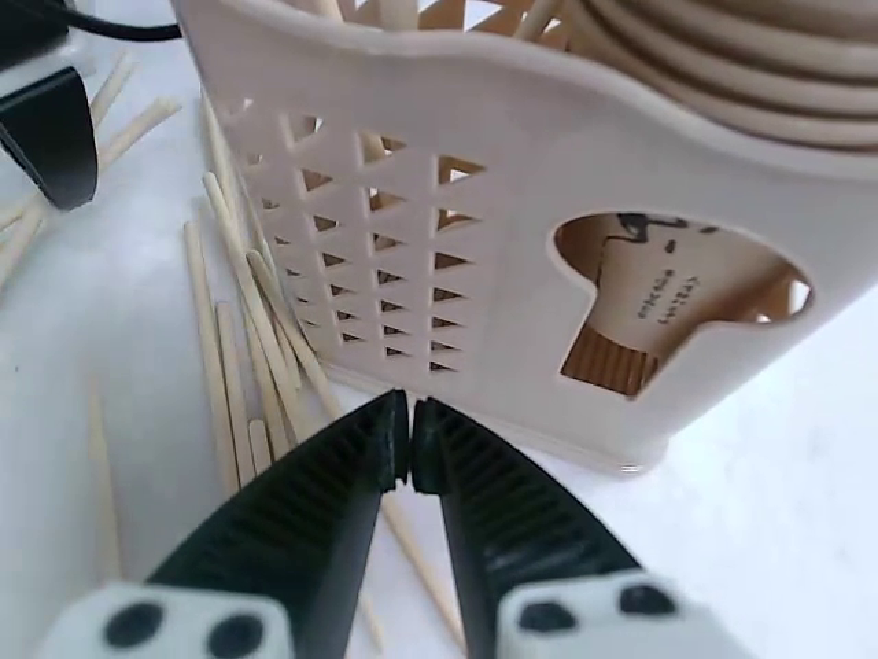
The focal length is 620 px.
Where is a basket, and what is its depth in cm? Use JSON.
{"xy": [431, 284], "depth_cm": 16.0}
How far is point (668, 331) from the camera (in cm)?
15.6
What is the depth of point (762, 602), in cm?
20.3
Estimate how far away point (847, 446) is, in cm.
22.8
